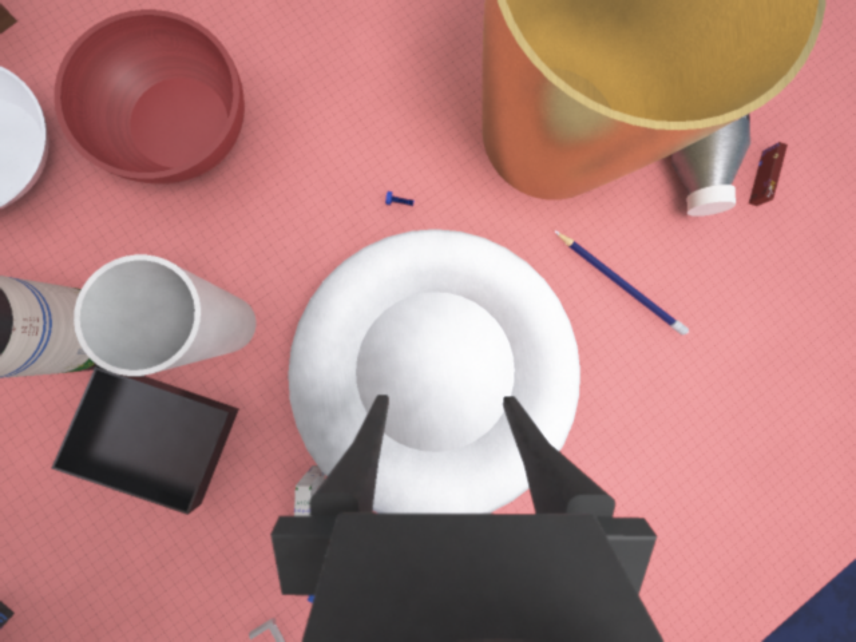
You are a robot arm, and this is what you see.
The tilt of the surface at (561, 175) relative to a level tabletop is 79 deg.
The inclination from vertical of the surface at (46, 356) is 0 deg.
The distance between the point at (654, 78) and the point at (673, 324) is 20 centimeters.
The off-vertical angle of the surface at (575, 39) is 12 deg.
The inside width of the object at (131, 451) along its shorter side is 8 centimeters.
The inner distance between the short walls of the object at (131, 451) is 10 centimeters.
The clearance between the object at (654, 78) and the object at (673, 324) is 3 centimeters.
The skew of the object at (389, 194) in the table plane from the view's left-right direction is 11 deg.
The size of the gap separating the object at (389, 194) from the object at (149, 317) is 14 centimeters.
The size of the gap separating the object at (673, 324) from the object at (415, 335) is 4 centimeters.
